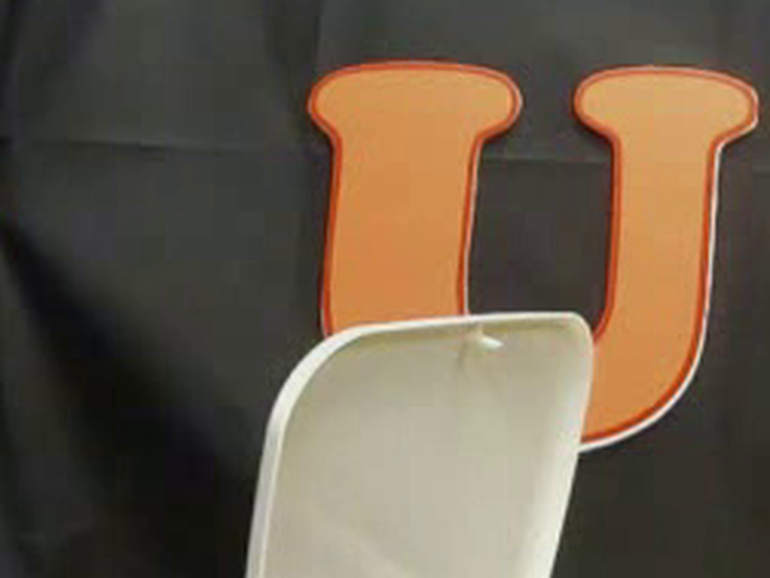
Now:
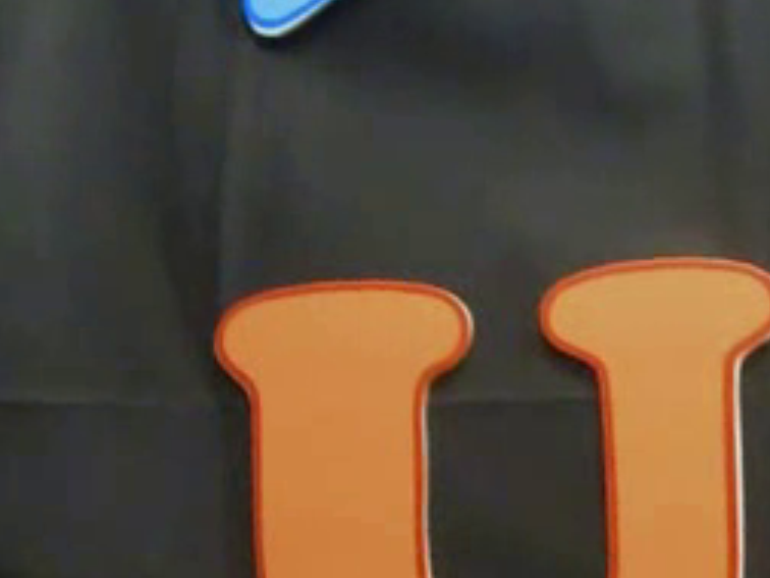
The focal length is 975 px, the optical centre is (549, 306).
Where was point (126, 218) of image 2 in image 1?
[243, 6]
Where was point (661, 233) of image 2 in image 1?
[673, 49]
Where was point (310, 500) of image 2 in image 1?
[377, 227]
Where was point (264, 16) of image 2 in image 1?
out of view
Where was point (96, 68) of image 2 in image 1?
out of view
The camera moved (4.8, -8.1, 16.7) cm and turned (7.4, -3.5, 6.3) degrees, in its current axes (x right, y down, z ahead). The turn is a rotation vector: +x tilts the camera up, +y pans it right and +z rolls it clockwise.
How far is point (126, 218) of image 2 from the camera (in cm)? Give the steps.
Same point in image 1: (243, 6)
Lens distortion: too large to triangulate
Depth ≈ 55.5 cm
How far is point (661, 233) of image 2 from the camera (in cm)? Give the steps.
Same point in image 1: (673, 49)
Lens distortion: too large to triangulate
Depth ≈ 49.9 cm
